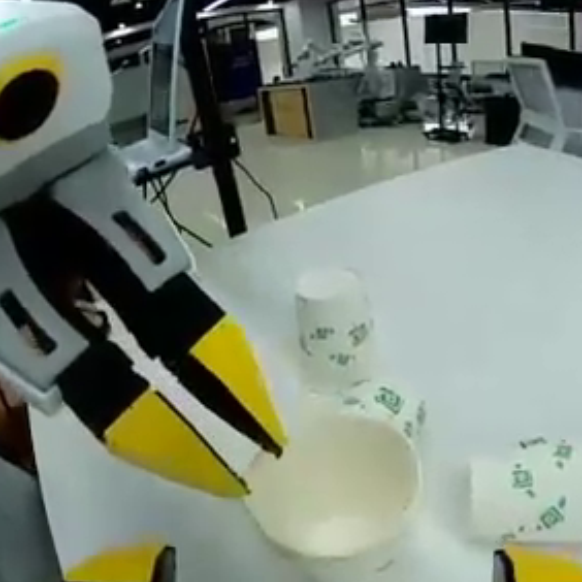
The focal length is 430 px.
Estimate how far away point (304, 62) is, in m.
4.477
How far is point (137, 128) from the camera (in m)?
4.625
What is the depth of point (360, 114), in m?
4.618
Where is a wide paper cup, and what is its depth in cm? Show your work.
Position in the image: (335, 318)
Edges: (298, 329), (372, 329)
Apparent span = 372 - 298 = 74 px
Actual span ≈ 5.8 cm
Distance from the camera = focal length · actual span / apparent span = 430 · 5.8 / 74 = 33.7 cm
